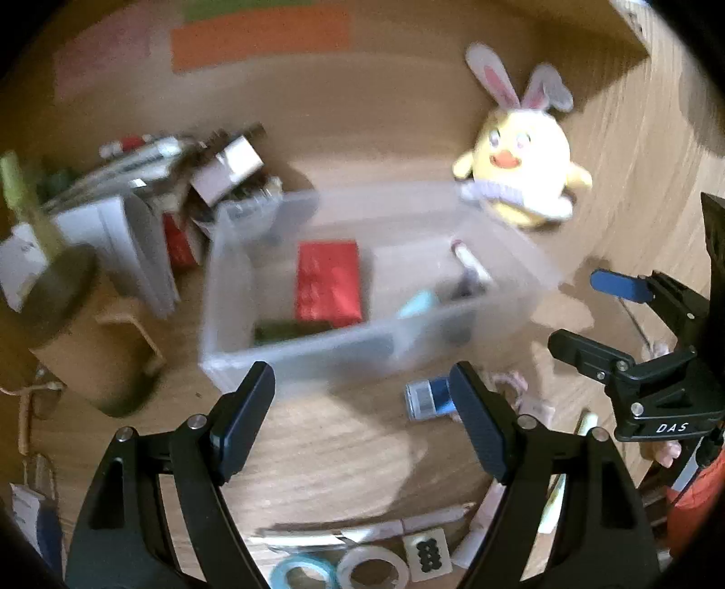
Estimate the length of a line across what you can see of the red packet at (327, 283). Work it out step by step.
True size ≈ 5.3 cm
Opposite edges: (296, 285), (359, 283)
Apparent size = √((359 − 296)² + (285 − 283)²) = 63 px
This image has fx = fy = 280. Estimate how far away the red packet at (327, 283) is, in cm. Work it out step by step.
Depth = focal length × true size ÷ apparent size = 280 × 5.3 ÷ 63 = 23.6 cm
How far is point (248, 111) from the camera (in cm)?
25.4
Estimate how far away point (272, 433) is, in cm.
16.6
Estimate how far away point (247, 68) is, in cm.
21.5
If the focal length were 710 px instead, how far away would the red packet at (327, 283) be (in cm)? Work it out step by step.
Depth = focal length × true size ÷ apparent size = 710 × 5.3 ÷ 63 = 59.7 cm
